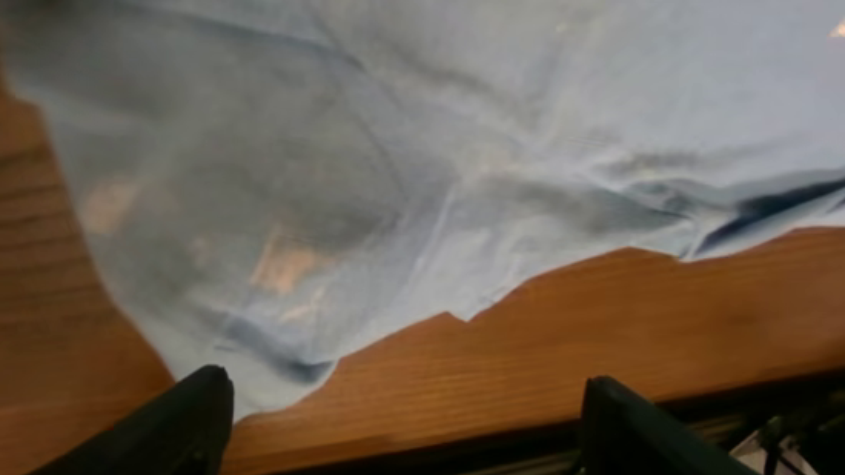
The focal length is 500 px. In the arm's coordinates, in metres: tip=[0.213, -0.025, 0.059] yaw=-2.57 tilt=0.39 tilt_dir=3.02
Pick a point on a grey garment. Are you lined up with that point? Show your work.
Grey garment: pixel (375, 123)
Spot straight below the gripper: (335, 178)
Error right in the picture ≈ 0.013 m
Error up in the picture ≈ 0.016 m
Picture right, in the arm's axes = (cos(yaw), sin(yaw)) = (cos(-2.57), sin(-2.57)) = (-0.841, -0.541)
Picture up, in the arm's axes = (-sin(yaw), cos(yaw)) = (0.541, -0.841)
Move = error right * picture right + error up * picture up = 0.013 * (-0.841, -0.541) + 0.016 * (0.541, -0.841) = (-0.002, -0.020) m
Goal = tip + move = (0.213, -0.025) + (-0.002, -0.020) = (0.211, -0.045) m
Distance to move = sqrt((-0.002)^2 + (-0.020)^2) = 0.02010 m
Lined up (within 0.02 m)? 0.02010 >= 0.02, so no
